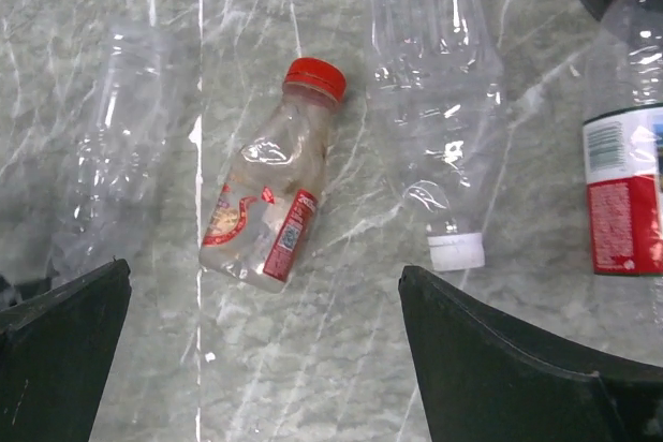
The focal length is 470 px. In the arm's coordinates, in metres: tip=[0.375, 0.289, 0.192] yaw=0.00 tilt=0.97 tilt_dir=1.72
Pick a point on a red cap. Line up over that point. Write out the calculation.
Red cap: at (310, 72)
Spot straight below the gripper: (329, 262)
Error right in the image: about -0.005 m
Error up in the image: about 0.121 m
Image right, in the arm's axes = (cos(yaw), sin(yaw)) = (cos(0.00), sin(0.00)) = (1.000, 0.000)
Image up, in the arm's axes = (-sin(yaw), cos(yaw)) = (0.000, 1.000)
Move = error right * image right + error up * image up = -0.005 * (1.000, 0.000) + 0.121 * (0.000, 1.000) = (-0.005, 0.121) m
Goal = tip + move = (0.375, 0.289) + (-0.005, 0.121) = (0.370, 0.410) m
Length of the move = sqrt((-0.005)^2 + 0.121^2) = 0.121 m
Already lined up (within 0.02 m)? 0.121 >= 0.02, so no
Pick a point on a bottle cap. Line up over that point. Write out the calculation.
Bottle cap: at (456, 249)
Spot straight below the gripper: (329, 262)
Error right in the image: about 0.079 m
Error up in the image: about 0.008 m
Image right, in the arm's axes = (cos(yaw), sin(yaw)) = (cos(0.00), sin(0.00)) = (1.000, 0.000)
Image up, in the arm's axes = (-sin(yaw), cos(yaw)) = (0.000, 1.000)
Move = error right * image right + error up * image up = 0.079 * (1.000, 0.000) + 0.008 * (0.000, 1.000) = (0.079, 0.008) m
Goal = tip + move = (0.375, 0.289) + (0.079, 0.008) = (0.454, 0.297) m
Length of the move = sqrt(0.079^2 + 0.008^2) = 0.079 m
Already lined up (within 0.02 m)? 0.079 >= 0.02, so no
